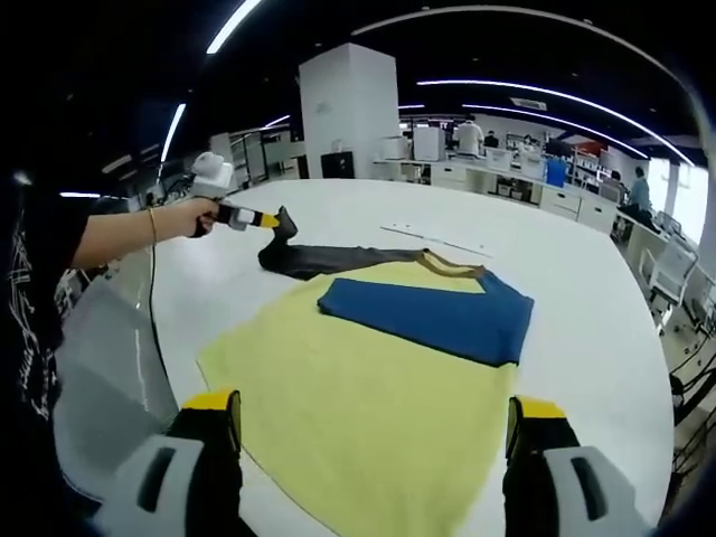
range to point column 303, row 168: 3288 mm.
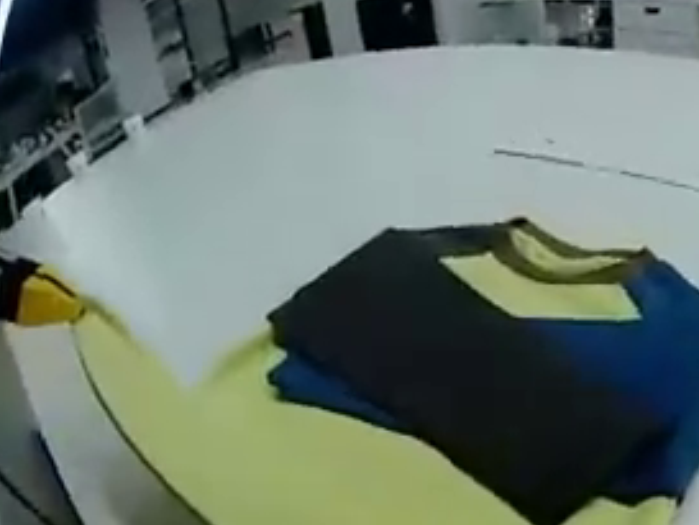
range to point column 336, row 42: 3338 mm.
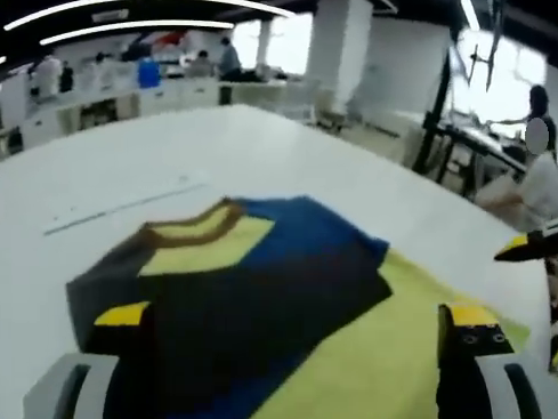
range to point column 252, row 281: 221 mm.
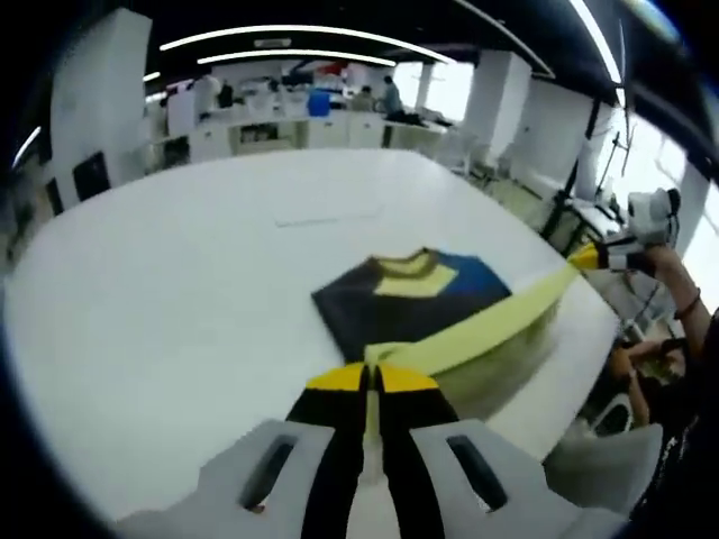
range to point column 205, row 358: 230 mm.
